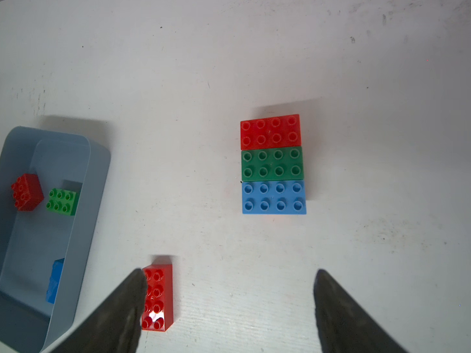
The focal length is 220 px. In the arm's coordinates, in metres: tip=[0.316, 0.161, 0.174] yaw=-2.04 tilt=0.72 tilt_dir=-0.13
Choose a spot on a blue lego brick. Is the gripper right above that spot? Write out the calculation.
Blue lego brick: pixel (269, 197)
Going straight down, the gripper lands at: (265, 235)
Offset right in the picture ≈ 0.009 m
Offset up in the picture ≈ 0.039 m
Picture right, in the arm's axes = (cos(yaw), sin(yaw)) = (cos(-2.04), sin(-2.04)) = (-0.452, -0.892)
Picture up, in the arm's axes = (-sin(yaw), cos(yaw)) = (0.892, -0.452)
Move = offset right × picture right + offset up × picture up = 0.009 × (-0.452, -0.892) + 0.039 × (0.892, -0.452) = (0.031, -0.026) m
Goal = tip + move = (0.316, 0.161) + (0.031, -0.026) = (0.347, 0.135) m
Length of the move = √(0.031² + (-0.026)²) = 0.040 m
Lined up (within 0.02 m)? 0.040 ≥ 0.02, so no
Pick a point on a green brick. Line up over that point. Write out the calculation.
Green brick: pixel (271, 163)
Going straight down, the gripper lands at: (265, 235)
Offset right in the picture ≈ 0.012 m
Offset up in the picture ≈ 0.071 m
Picture right, in the arm's axes = (cos(yaw), sin(yaw)) = (cos(-2.04), sin(-2.04)) = (-0.452, -0.892)
Picture up, in the arm's axes = (-sin(yaw), cos(yaw)) = (0.892, -0.452)
Move = offset right × picture right + offset up × picture up = 0.012 × (-0.452, -0.892) + 0.071 × (0.892, -0.452) = (0.058, -0.043) m
Goal = tip + move = (0.316, 0.161) + (0.058, -0.043) = (0.374, 0.118) m
Length of the move = √(0.058² + (-0.043)²) = 0.072 m
Lined up to begin with (within 0.02 m)? 0.072 ≥ 0.02, so no
